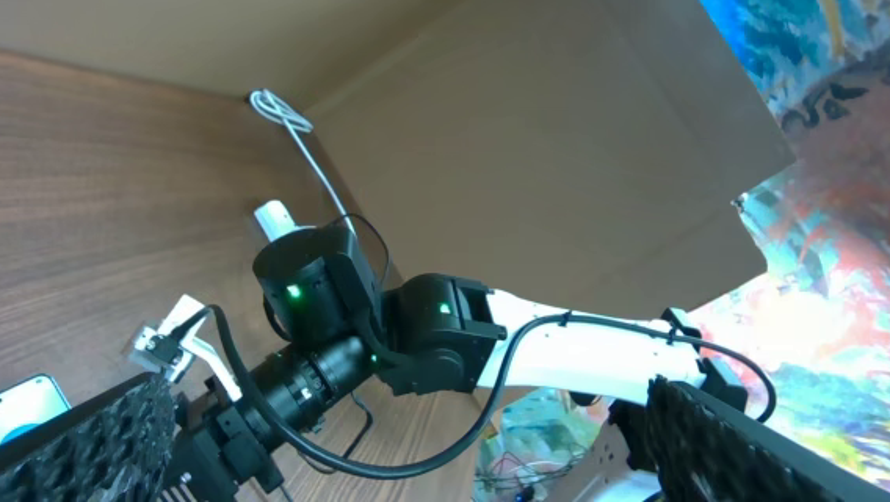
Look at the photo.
Distance, please: fingertips to the phone. Give it in centimeters. Number only.
=> 35.1
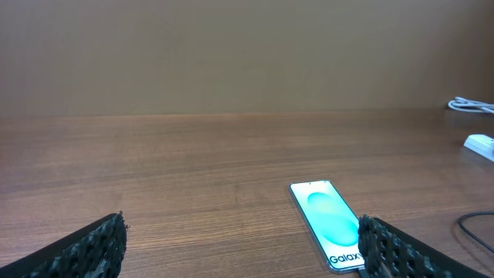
Distance, please: fingertips to the phone. Give it in centimeters. Number only.
=> 26.7
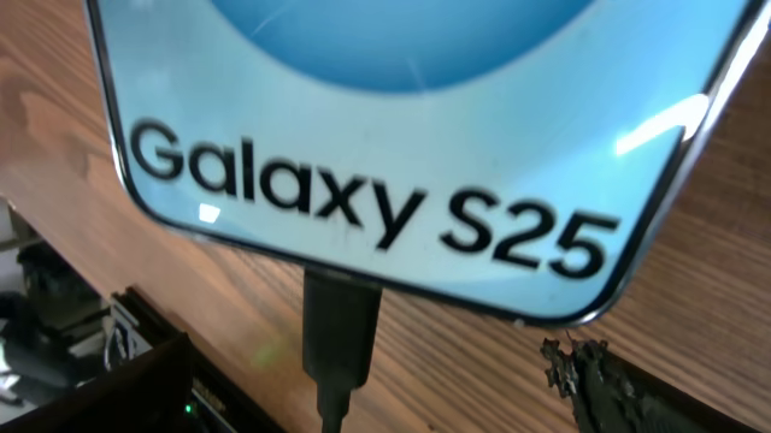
Distance, please: fingertips to the phone. Give it in centimeters. Number only.
=> 6.7
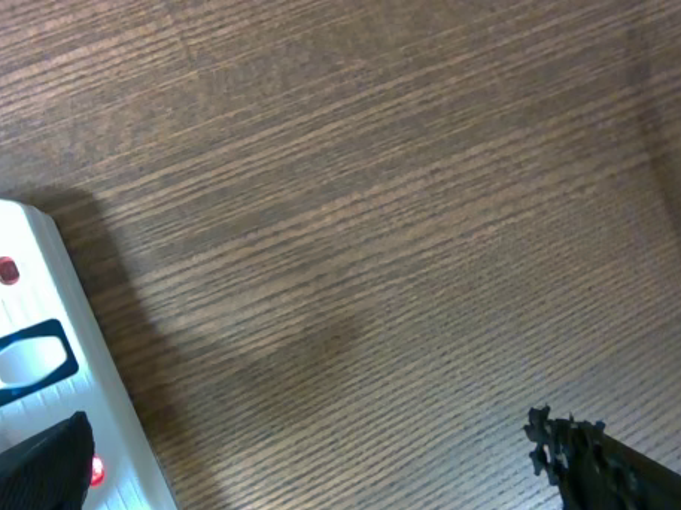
Distance, please: fingertips to the small red light at 5,266. Give it in centimeters. Number only.
=> 9.2
